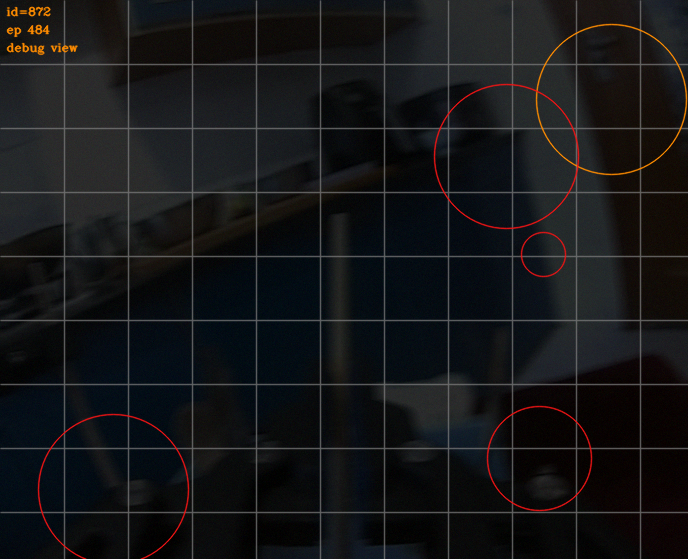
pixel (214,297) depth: 71.3cm.
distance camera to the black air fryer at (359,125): 116.2cm.
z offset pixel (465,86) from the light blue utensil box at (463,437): 105.2cm.
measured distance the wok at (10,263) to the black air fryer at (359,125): 96.0cm.
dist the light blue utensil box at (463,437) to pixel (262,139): 129.6cm.
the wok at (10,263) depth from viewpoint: 60.3cm.
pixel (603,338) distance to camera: 135.6cm.
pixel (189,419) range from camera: 25.4cm.
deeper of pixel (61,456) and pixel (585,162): Pixel (585,162).
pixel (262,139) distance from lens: 133.4cm.
